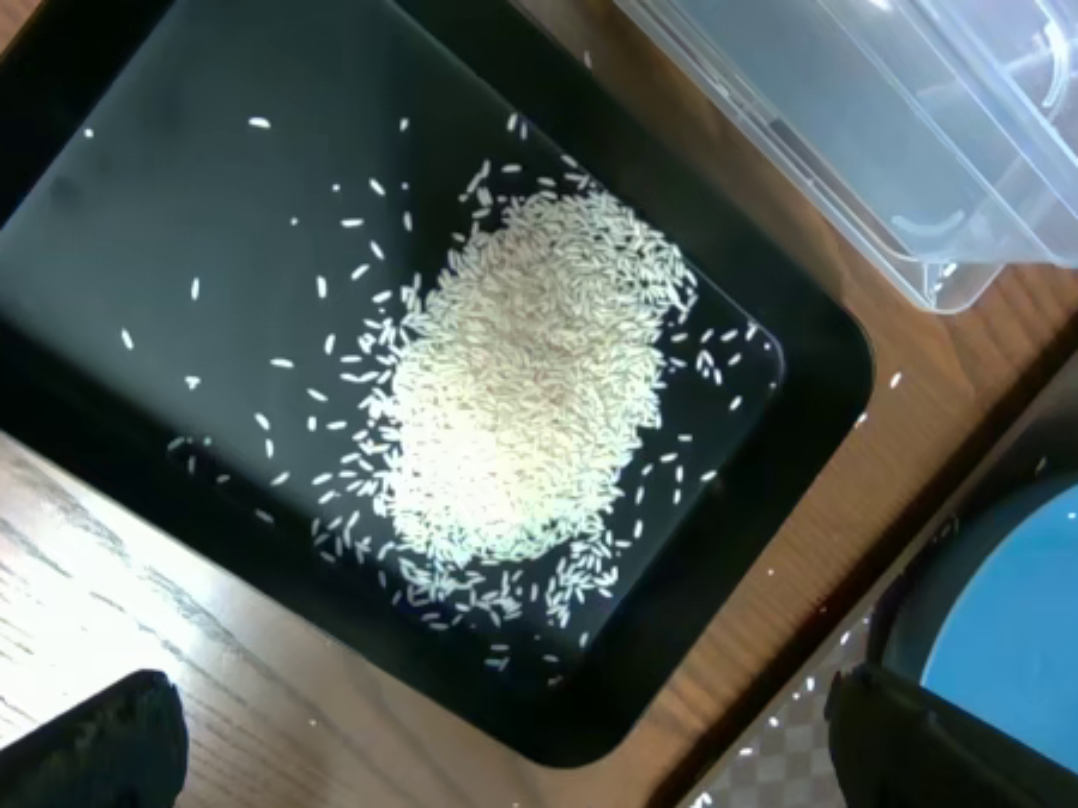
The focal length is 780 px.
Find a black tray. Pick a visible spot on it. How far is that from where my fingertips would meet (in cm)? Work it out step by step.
Where the fingertips would meet: at (494, 709), depth ~ 9.5 cm
Black tray: at (104, 188), depth ~ 24.5 cm
Forward = object depth - fingertip depth = 24.5 - 9.5 = 15.0 cm
Right of the fingertips ~ -12.5 cm
Down from the fingertips ~ -11.1 cm
Distance = sqrt(forward**2 + right**2 + down**2) = sqrt(15.0**2 + (-12.5)**2 + (-11.1)**2) = 22.5 cm
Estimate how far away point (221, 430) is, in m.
0.262
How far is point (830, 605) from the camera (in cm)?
32.6
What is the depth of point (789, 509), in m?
0.276
